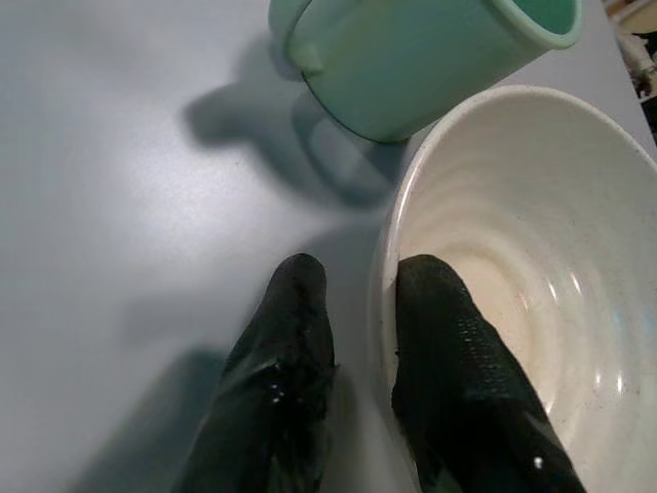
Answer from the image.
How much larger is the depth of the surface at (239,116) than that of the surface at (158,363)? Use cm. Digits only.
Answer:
3.9
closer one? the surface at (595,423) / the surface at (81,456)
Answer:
surface at (81,456)
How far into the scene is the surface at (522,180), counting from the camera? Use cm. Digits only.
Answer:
15.9
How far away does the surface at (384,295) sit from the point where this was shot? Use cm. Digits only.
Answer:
8.6
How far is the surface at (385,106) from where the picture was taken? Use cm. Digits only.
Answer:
17.1
